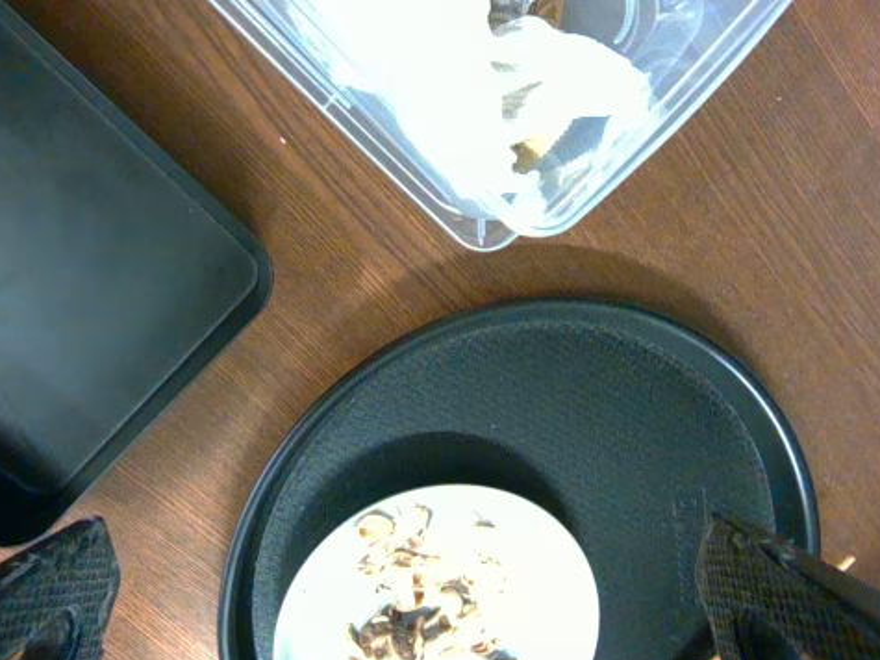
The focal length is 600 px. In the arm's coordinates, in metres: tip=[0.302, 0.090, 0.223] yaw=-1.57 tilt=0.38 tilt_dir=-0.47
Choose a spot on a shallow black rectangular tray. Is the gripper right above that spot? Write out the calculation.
Shallow black rectangular tray: pixel (43, 275)
Where the gripper would land: (335, 347)
Gap right in the picture ≈ -0.141 m
Gap up in the picture ≈ 0.038 m
Picture right, in the arm's axes = (cos(yaw), sin(yaw)) = (cos(-1.57), sin(-1.57)) = (0.001, -1.000)
Picture up, in the arm's axes = (-sin(yaw), cos(yaw)) = (1.000, 0.001)
Move = gap right × picture right + gap up × picture up = -0.141 × (0.001, -1.000) + 0.038 × (1.000, 0.001) = (0.038, 0.141) m
Target = tip + move = (0.302, 0.090) + (0.038, 0.141) = (0.340, 0.231) m
Distance to move = √(0.038² + 0.141²) = 0.146 m
Lined up (within 0.02 m)? 0.146 ≥ 0.02, so no
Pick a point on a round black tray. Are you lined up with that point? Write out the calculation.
Round black tray: pixel (565, 401)
Where the gripper would land: (335, 347)
Gap right in the picture ≈ 0.132 m
Gap up in the picture ≈ -0.033 m
Picture right, in the arm's axes = (cos(yaw), sin(yaw)) = (cos(-1.57), sin(-1.57)) = (0.001, -1.000)
Picture up, in the arm's axes = (-sin(yaw), cos(yaw)) = (1.000, 0.001)
Move = gap right × picture right + gap up × picture up = 0.132 × (0.001, -1.000) + (-0.033) × (1.000, 0.001) = (-0.033, -0.132) m
Target = tip + move = (0.302, 0.090) + (-0.033, -0.132) = (0.269, -0.042) m
Distance to move = √((-0.033)² + (-0.132)²) = 0.136 m
Lined up (within 0.02 m)? 0.136 ≥ 0.02, so no
